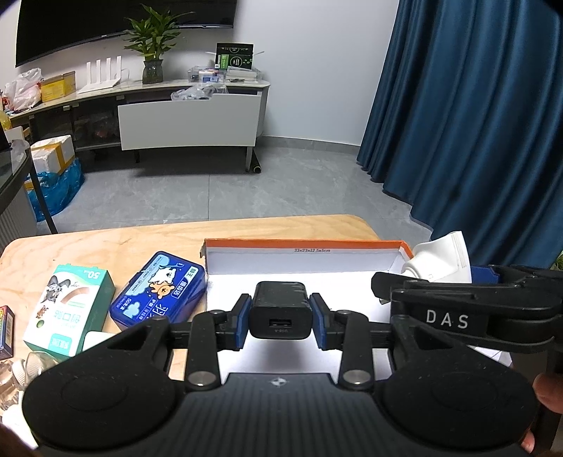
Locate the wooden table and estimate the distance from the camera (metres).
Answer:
(106, 243), 0.290 metres

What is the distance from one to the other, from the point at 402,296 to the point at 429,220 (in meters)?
1.270

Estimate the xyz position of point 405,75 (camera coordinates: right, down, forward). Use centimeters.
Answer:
(66.6, -87.9, 108.1)

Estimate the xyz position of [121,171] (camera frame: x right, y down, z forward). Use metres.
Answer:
(-0.839, -0.362, 1.172)

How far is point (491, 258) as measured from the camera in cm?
81.8

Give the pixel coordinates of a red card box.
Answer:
(5, 332)

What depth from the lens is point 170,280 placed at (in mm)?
228

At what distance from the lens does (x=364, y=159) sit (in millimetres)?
1576

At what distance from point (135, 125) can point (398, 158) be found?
51.18 inches

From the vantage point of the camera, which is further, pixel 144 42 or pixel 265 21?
pixel 265 21

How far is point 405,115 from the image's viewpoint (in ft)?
4.010

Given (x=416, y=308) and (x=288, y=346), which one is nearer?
(x=416, y=308)

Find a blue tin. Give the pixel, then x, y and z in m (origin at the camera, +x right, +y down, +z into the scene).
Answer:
[158,288], at (-0.111, 0.044, 0.218)

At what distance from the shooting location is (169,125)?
3.168 ft

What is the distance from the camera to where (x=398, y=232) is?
1.135 meters

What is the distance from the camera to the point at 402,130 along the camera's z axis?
4.200 ft

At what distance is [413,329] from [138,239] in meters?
0.323

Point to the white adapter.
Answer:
(442, 258)

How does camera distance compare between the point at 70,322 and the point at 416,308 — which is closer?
the point at 416,308

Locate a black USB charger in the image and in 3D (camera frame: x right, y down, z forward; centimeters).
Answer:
[280,309], at (0.0, 3.5, 13.0)

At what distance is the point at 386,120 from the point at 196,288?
58.29 inches

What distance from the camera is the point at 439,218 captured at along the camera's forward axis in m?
1.077

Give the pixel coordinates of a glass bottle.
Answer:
(11, 373)
